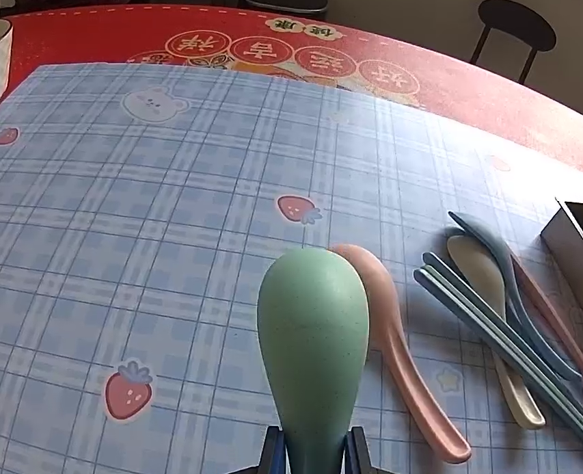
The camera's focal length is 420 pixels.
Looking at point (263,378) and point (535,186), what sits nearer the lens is point (263,378).
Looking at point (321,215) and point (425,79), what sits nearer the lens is point (321,215).
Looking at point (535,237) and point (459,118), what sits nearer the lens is point (535,237).
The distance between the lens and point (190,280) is 23 centimetres.
